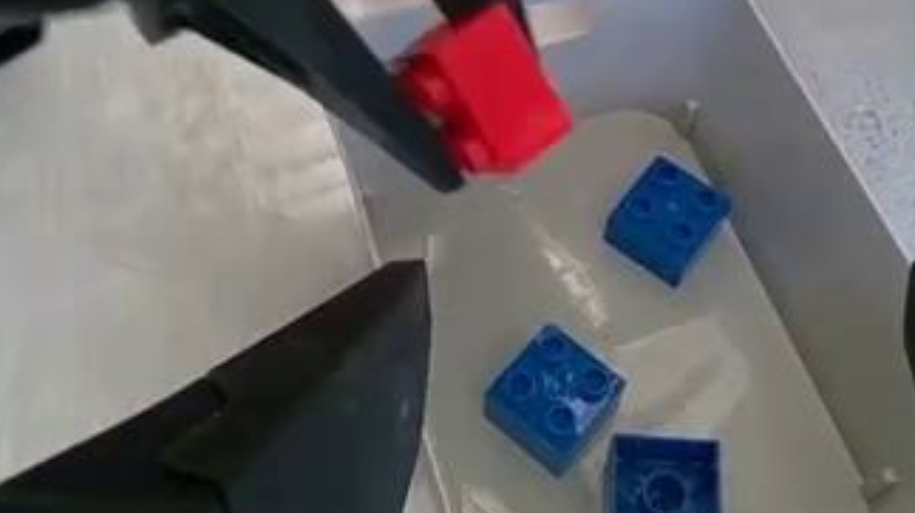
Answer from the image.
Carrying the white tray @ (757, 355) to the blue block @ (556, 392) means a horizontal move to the left in the frame.
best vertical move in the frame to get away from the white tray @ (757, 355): up
